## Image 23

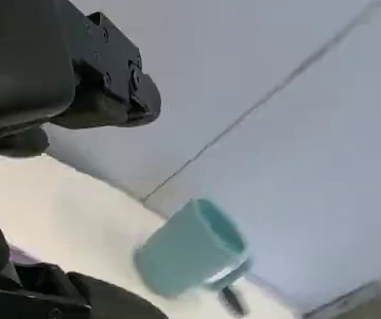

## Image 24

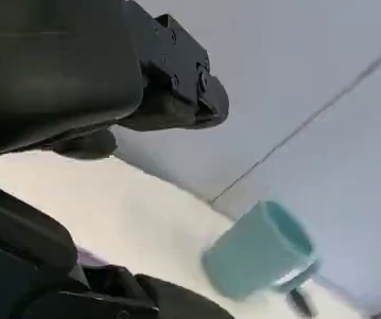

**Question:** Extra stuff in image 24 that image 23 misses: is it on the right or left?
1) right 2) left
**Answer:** 2)

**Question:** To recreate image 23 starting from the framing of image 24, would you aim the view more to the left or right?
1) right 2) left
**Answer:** 1)

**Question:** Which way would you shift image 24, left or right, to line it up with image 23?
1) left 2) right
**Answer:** 1)

